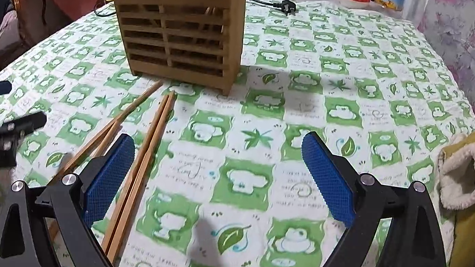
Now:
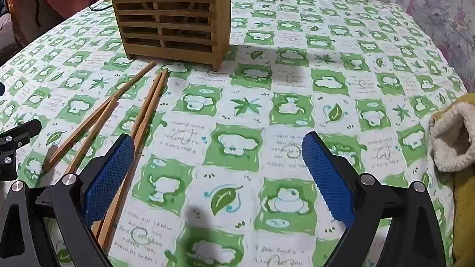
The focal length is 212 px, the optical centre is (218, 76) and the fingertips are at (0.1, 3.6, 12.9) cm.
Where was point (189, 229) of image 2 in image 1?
[195, 266]
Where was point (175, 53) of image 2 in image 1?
[182, 74]
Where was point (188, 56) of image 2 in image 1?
[196, 79]
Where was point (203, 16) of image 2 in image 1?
[215, 39]
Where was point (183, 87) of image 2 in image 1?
[190, 114]
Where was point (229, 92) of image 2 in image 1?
[239, 122]
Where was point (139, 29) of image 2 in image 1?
[145, 46]
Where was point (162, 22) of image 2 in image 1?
[169, 41]
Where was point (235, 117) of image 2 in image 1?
[245, 150]
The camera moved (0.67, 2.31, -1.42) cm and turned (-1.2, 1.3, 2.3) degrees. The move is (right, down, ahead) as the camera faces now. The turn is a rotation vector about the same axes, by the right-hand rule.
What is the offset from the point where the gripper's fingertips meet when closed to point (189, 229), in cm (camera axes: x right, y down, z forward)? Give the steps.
In image 1: (195, 266)
Lens distortion: too large to triangulate
Depth by eye ≈ 11.5 cm
Right of the camera ≈ -2.0 cm
Down from the camera ≈ 10.4 cm
From the fingertips = (right, down, depth) − fingertips = (-2.0, 10.4, 11.5) − (0.1, 3.6, 12.9) = (-2.1, 6.8, -1.4) cm
Between the fingers? no
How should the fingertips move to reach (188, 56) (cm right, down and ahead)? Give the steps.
In image 1: (196, 79)
Lens distortion: small
Corrected for the turn = (196, 79) rotated by (1.2, -1.3, -2.3) degrees = (191, 76)
Parallax in y = 76 − 56 = 20 px
Pixels from centre = 76 − 76 = 0 px
Depth = (focal length × move down − pixels from centre × move ahead) / parallax = (212 × 2.31 − 0 × (-1.42)) / 20 = (489.72 − 0) / 20 = 489.72 / 20 = 24.5 cm
Right of the camera = (x − centre x) × depth / focal length = (188 − 218) × 24.5 / 212 = -3.5 cm
Down from the camera = (y − centre y) × depth / focal length = (56 − 76) × 24.5 / 212 = -2.3 cm
From the fingertips = (right, down, depth) − fingertips = (-3.5, -2.3, 24.5) − (0.1, 3.6, 12.9) = (-3.6, -5.9, 11.6) cm
Between the fingers? no
